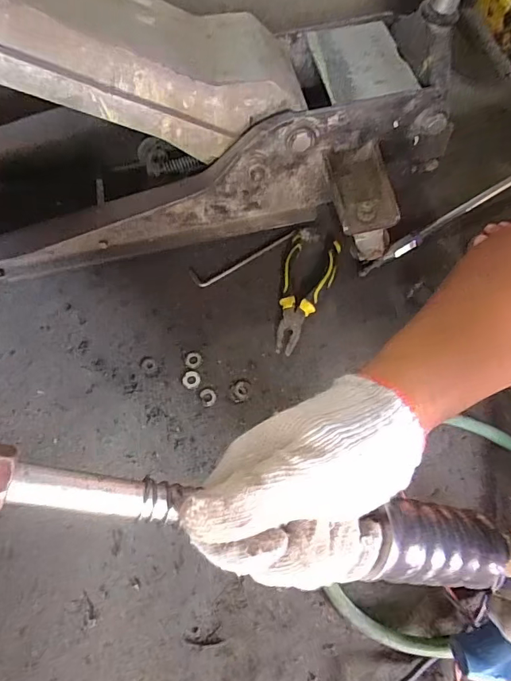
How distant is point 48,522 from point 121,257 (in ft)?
1.238

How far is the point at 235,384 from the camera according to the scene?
2.010 feet

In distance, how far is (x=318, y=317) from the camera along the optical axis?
2.118ft

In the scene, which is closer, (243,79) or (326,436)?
(326,436)

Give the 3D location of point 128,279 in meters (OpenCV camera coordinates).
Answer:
(-0.190, -0.092, 0.690)

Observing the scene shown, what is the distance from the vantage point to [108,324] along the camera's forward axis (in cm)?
66.3

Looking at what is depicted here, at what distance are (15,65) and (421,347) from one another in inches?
19.37

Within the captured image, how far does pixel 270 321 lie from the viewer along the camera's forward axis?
25.65 inches

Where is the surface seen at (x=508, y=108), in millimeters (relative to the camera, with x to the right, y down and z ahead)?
(420, -386, 762)

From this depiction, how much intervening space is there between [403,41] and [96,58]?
0.391 metres

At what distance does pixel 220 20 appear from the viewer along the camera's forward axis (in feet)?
1.886

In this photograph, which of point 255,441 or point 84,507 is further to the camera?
point 255,441

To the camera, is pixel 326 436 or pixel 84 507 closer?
pixel 84 507

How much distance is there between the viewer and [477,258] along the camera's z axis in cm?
34.4

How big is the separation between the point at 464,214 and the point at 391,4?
60.9 centimetres

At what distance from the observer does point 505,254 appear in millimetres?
339

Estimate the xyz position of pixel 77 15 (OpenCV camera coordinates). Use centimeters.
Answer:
(-18.5, -33.8, 47.7)

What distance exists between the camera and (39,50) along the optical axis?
0.475 meters

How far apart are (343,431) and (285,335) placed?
1.356ft

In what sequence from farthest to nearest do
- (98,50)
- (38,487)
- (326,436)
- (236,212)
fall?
(236,212) → (98,50) → (326,436) → (38,487)

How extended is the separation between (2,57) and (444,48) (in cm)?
50.5

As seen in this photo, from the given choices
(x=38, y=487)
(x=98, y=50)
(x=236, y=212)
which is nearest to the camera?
(x=38, y=487)

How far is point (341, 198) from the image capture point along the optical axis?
1.970 ft
